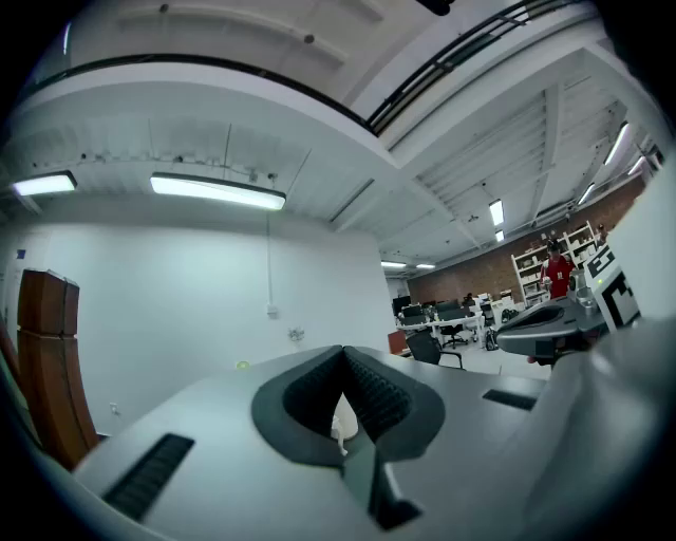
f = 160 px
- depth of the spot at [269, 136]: 1.02 m.
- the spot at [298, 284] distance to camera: 1.82 m.
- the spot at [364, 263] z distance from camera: 2.60 m.
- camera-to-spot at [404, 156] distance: 1.26 m.
